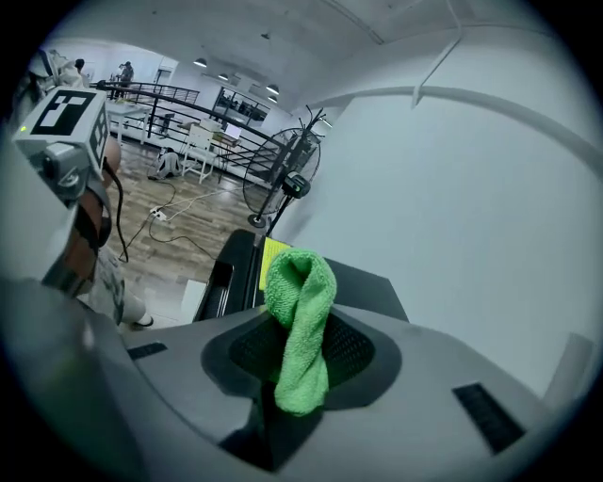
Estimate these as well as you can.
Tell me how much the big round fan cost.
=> The photo doesn't show what the fan cost, so I can't tell.
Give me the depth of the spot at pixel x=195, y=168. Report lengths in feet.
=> Seen from the camera, the spot at pixel x=195, y=168 lies at a depth of 6.7 feet.
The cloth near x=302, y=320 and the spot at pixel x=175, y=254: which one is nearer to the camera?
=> The cloth near x=302, y=320 and the spot at pixel x=175, y=254 differ in depth, and the closer of them is the cloth near x=302, y=320.
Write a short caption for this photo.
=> A fisheye view of an indoor space with a wooden floor, a large fan and a green cloth in the foreground.
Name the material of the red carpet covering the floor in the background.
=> It's not red carpet; the floor is brownish and wood-look.
